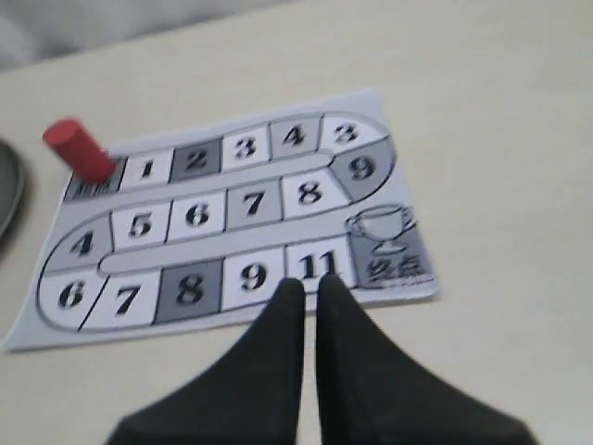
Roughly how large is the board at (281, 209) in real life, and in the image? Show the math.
True span ≈ 29.4 cm
Endpoints: (47, 241), (409, 193)
Span in pixels = √((409 - 47)² + (241 - 193)²) = 365 px
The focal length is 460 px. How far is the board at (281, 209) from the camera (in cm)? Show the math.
Distance = focal length × true span / span in pixels = 460 × 29.4 / 365 = 37.1 cm
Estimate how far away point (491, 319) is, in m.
0.265
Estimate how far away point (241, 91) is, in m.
0.466
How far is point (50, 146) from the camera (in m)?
0.378
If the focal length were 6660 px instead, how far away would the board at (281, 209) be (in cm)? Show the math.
Distance = focal length × true span / span in pixels = 6660 × 29.4 / 365 = 536.4 cm
